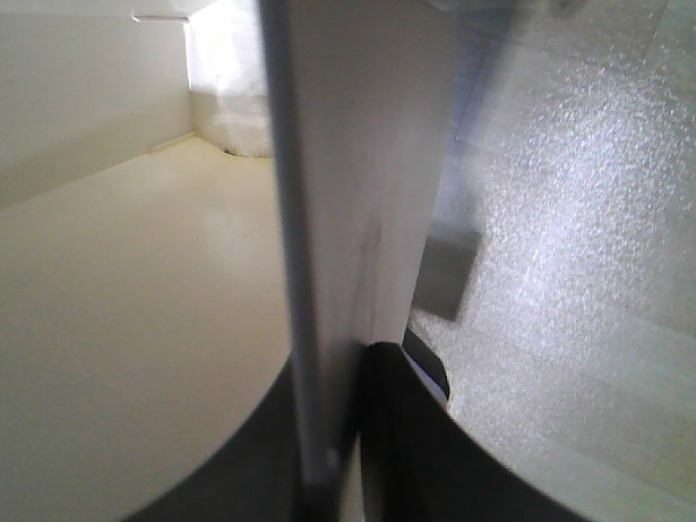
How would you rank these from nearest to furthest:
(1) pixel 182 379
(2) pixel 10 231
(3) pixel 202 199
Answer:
(1) pixel 182 379 → (2) pixel 10 231 → (3) pixel 202 199

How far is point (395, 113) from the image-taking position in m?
0.148

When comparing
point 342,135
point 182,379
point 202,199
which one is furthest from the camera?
point 202,199

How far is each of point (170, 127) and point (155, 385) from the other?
33.5 centimetres

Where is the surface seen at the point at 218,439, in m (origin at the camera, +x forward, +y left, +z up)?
(0.223, 0.051, -0.070)

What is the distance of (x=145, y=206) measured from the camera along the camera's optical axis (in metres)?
0.419

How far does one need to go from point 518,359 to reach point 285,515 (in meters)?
0.725

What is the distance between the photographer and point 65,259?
0.338 meters

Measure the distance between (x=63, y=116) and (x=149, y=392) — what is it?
0.245 metres

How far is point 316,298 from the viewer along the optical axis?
0.258 ft

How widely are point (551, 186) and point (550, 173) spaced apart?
0.050 ft

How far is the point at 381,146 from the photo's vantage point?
131mm

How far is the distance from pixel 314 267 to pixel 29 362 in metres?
0.222

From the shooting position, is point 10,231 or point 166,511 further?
point 10,231

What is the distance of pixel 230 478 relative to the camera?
2.75 inches

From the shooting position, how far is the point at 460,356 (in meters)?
0.766

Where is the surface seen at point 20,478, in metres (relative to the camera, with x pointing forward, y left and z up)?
(0.195, 0.112, -0.074)

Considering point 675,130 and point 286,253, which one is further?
point 675,130

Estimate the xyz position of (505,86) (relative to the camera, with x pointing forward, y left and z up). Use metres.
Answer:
(0.678, -0.191, 0.212)

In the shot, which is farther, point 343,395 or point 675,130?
point 675,130

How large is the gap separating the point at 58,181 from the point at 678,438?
0.730 m

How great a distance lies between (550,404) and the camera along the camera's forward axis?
2.425 feet

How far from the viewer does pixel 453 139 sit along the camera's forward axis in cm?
65.8
